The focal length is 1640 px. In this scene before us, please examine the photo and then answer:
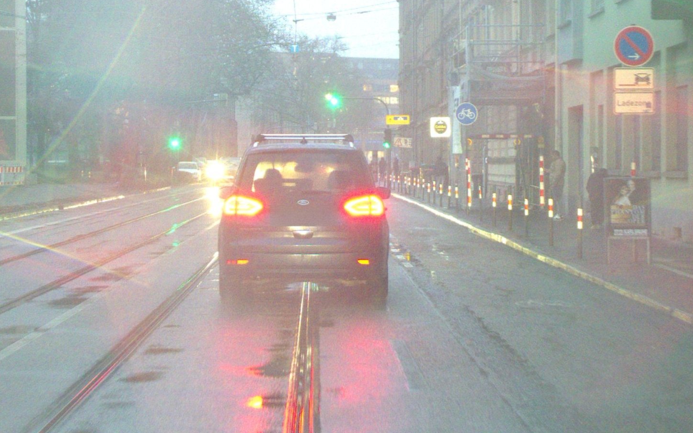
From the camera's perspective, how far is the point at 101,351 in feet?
42.9

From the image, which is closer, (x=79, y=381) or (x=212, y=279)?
(x=79, y=381)

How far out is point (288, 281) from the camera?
16779 mm

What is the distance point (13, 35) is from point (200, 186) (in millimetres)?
63434

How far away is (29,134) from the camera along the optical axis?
7828 cm

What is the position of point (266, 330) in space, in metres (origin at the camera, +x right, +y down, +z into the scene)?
(-0.81, 1.14, 16.60)

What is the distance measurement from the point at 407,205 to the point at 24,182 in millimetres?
61985

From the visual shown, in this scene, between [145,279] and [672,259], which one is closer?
[145,279]

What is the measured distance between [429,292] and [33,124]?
63.8 meters

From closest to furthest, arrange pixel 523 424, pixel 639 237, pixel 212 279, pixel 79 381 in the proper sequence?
pixel 523 424
pixel 79 381
pixel 212 279
pixel 639 237

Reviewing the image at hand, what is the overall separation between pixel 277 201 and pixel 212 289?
111 centimetres

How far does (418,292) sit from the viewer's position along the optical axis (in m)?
16.7

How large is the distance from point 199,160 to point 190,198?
1.32 feet

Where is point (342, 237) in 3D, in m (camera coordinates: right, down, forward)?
(-0.04, 0.21, 16.69)

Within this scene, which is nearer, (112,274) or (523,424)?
(523,424)

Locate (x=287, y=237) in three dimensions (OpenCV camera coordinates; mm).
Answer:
(-594, 208, 16664)

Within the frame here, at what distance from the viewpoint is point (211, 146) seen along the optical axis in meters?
16.6

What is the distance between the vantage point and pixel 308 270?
16696mm

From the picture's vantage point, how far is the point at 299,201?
16.7 metres

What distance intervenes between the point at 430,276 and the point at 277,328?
164 centimetres

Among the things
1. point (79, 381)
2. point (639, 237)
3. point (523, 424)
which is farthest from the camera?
point (639, 237)

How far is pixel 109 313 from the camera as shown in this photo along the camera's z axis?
16519 mm

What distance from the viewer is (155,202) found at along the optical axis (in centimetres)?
1669
